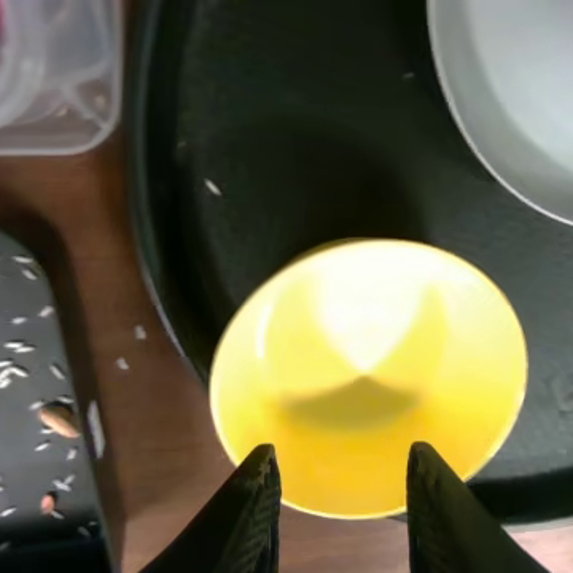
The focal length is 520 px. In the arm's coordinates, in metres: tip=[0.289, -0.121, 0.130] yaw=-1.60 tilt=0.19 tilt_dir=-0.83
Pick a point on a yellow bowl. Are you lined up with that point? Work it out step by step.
Yellow bowl: at (368, 374)
Spot straight below the gripper: (303, 268)
Error right in the image ≈ 0.030 m
Error up in the image ≈ -0.053 m
Image right, in the arm's axes = (cos(yaw), sin(yaw)) = (cos(-1.60), sin(-1.60)) = (-0.029, -1.000)
Image up, in the arm's axes = (-sin(yaw), cos(yaw)) = (1.000, -0.029)
Move = error right × image right + error up × image up = 0.030 × (-0.029, -1.000) + (-0.053) × (1.000, -0.029) = (-0.054, -0.028) m
New position = tip + move = (0.289, -0.121) + (-0.054, -0.028) = (0.235, -0.149) m
Distance to move = √((-0.054)² + (-0.028)²) = 0.061 m
Lined up (within 0.02 m)? 0.061 ≥ 0.02, so no
